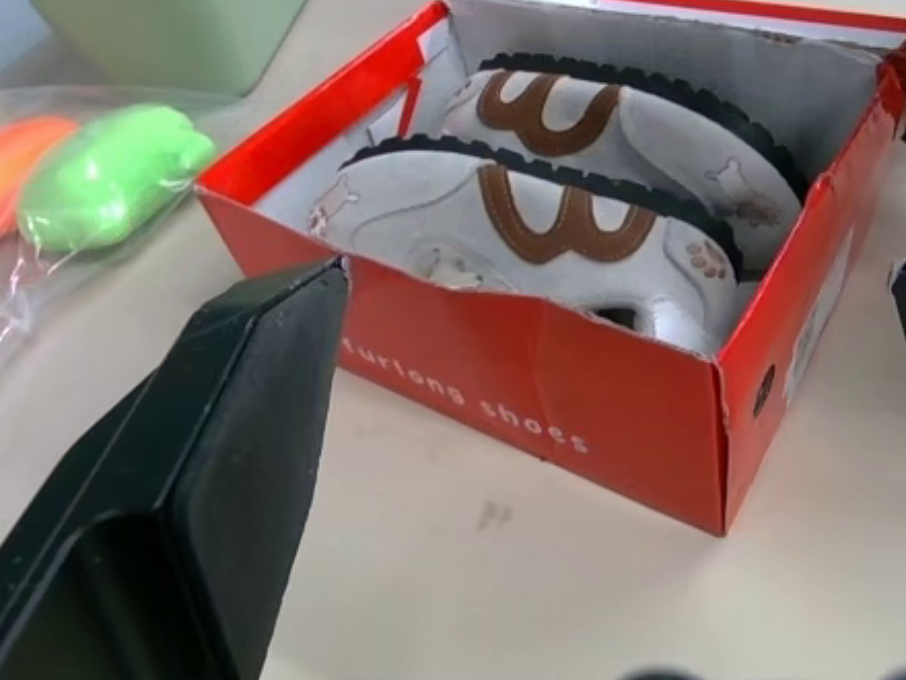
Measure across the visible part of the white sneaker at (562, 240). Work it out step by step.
True size ≈ 14.5 cm
Edge pixels: (336, 180), (736, 286)
Size in pixels = √((736 − 336)² + (286 − 180)²) = 414 px
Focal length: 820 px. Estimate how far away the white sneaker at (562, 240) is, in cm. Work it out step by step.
Depth = focal length × true size ÷ size in pixels = 820 × 14.5 ÷ 414 = 28.7 cm
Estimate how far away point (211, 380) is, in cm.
6.8
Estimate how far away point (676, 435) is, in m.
0.213
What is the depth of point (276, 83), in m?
0.511
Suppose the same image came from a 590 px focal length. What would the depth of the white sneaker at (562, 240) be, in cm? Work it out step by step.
Depth = focal length × true size ÷ size in pixels = 590 × 14.5 ÷ 414 = 20.7 cm
